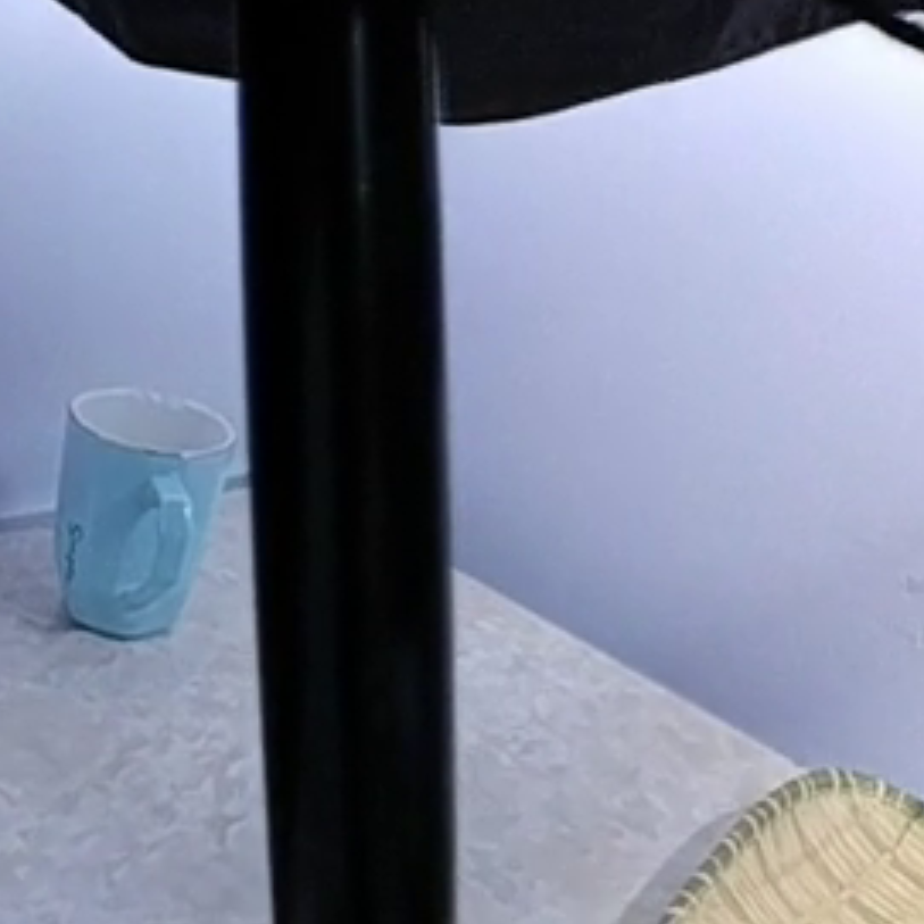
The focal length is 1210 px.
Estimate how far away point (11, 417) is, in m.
0.698
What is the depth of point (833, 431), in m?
0.689
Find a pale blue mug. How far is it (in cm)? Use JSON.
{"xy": [148, 455], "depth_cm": 56.0}
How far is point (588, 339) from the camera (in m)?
0.790
